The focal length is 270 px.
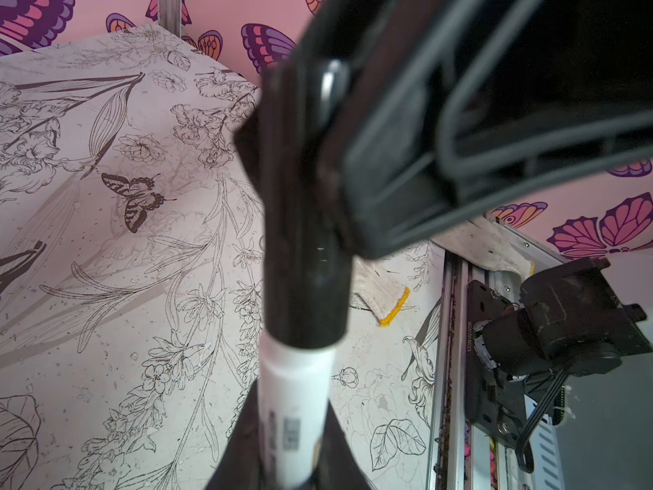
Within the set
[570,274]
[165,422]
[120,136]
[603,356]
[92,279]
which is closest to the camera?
[165,422]

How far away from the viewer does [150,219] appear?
0.294m

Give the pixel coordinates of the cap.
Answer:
[304,276]

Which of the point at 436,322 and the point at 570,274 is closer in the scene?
the point at 570,274

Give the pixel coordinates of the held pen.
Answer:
(294,395)

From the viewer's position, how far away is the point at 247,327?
0.918 feet

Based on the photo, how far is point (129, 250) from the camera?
0.265 metres

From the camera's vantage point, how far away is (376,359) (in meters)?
0.327

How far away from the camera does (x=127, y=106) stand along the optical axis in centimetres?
36.9

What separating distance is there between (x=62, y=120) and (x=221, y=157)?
0.207 meters

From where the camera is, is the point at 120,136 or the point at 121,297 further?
the point at 120,136

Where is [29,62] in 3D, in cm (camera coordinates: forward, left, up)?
(33.5, 43.3, 25.0)

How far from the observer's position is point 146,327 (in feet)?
0.777

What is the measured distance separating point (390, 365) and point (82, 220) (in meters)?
0.372

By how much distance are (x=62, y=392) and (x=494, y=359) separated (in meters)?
0.443

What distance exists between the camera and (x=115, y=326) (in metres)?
0.225

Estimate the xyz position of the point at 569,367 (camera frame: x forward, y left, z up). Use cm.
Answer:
(30.0, -22.5, -10.8)

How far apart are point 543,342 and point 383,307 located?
0.498 feet

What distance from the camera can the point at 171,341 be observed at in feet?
0.789
